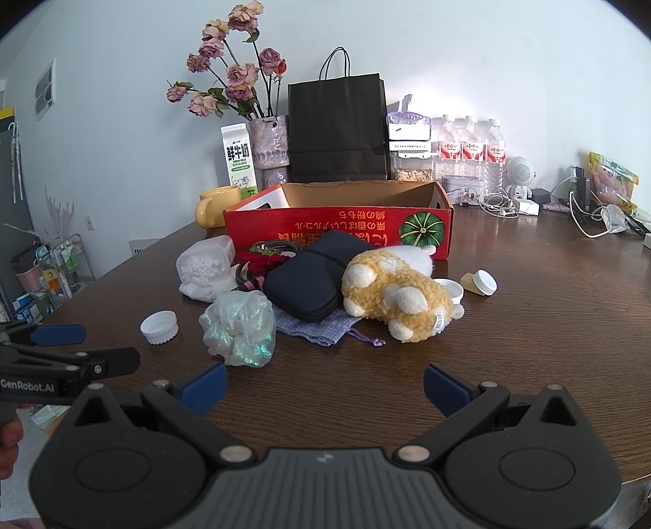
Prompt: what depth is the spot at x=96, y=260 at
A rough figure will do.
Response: 146 centimetres

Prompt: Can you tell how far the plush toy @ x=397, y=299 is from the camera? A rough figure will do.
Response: 23 centimetres

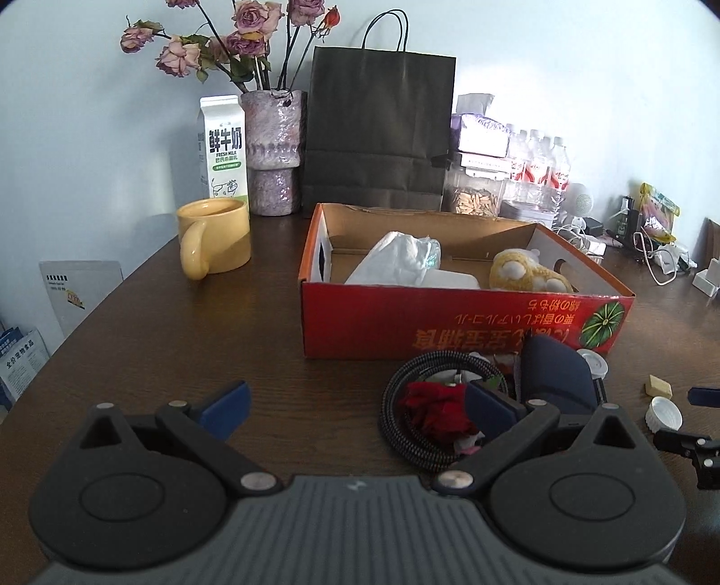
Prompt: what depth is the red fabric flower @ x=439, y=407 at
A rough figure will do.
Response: 19 centimetres

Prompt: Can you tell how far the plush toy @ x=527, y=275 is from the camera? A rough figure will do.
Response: 34 centimetres

